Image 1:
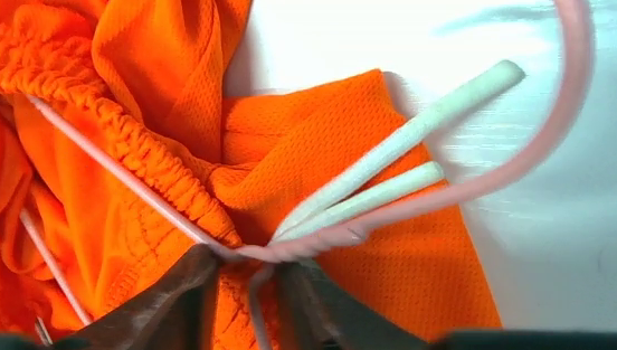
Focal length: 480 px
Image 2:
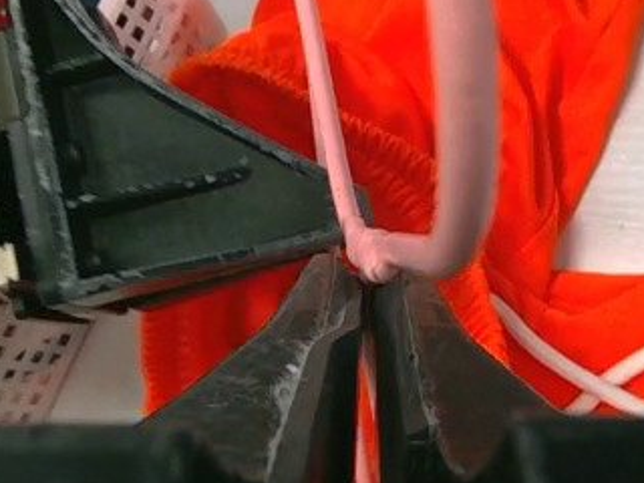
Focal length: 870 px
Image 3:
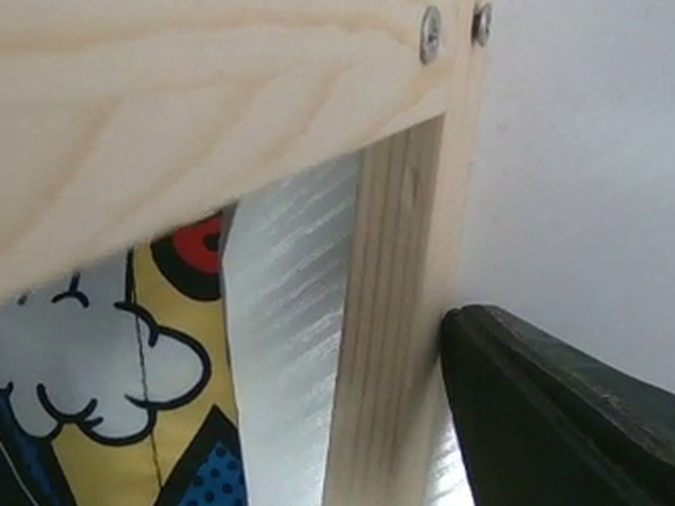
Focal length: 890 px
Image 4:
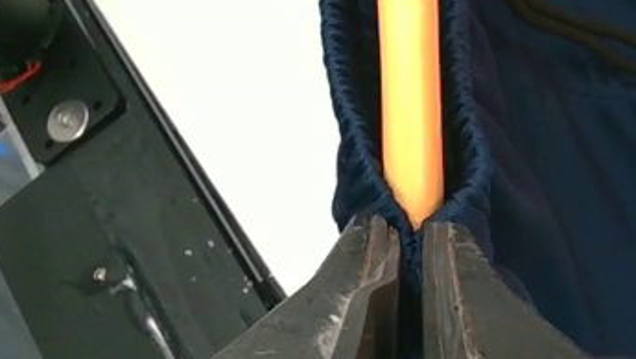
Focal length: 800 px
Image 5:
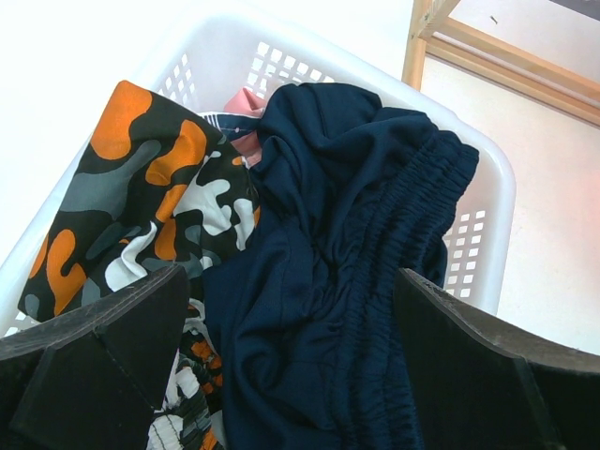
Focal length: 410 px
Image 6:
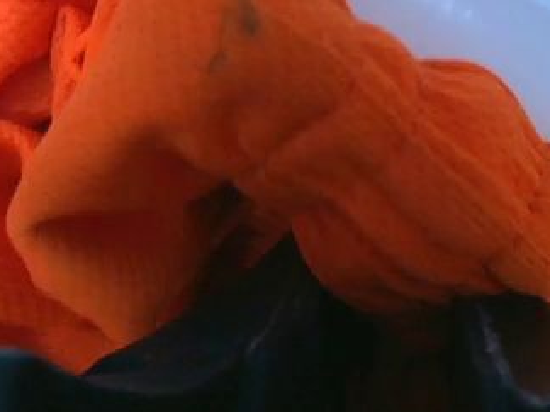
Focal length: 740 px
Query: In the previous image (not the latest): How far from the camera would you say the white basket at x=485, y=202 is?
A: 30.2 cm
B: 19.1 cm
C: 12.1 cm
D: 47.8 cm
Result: A: 30.2 cm
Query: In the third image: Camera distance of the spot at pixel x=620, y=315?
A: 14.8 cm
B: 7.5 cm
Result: A: 14.8 cm
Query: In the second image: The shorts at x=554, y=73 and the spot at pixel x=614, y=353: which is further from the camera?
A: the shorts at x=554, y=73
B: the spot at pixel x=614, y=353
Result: A: the shorts at x=554, y=73
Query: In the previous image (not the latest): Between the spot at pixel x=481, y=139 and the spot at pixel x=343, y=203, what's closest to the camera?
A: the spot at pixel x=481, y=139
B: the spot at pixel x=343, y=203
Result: B: the spot at pixel x=343, y=203
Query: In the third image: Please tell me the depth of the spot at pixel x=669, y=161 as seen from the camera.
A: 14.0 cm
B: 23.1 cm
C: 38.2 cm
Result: A: 14.0 cm
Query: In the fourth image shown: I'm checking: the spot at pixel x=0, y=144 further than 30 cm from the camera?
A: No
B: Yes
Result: B: Yes
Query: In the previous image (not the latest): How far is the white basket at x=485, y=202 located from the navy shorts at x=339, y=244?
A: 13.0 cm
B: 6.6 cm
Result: A: 13.0 cm
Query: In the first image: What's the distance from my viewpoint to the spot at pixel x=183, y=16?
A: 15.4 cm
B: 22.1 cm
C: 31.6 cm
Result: A: 15.4 cm
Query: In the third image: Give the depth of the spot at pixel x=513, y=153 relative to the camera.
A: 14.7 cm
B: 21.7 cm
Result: A: 14.7 cm
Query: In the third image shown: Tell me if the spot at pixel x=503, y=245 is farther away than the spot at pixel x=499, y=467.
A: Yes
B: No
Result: A: Yes
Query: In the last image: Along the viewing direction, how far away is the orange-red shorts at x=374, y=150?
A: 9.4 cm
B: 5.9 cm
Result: A: 9.4 cm
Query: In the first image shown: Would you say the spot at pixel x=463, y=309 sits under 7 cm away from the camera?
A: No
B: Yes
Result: A: No
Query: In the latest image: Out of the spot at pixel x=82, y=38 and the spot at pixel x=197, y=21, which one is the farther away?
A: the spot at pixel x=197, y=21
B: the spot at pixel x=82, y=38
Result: B: the spot at pixel x=82, y=38
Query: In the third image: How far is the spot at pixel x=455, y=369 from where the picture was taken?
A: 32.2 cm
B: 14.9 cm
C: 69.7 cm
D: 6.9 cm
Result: B: 14.9 cm
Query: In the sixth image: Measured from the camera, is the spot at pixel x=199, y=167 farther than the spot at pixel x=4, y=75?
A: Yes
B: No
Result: B: No
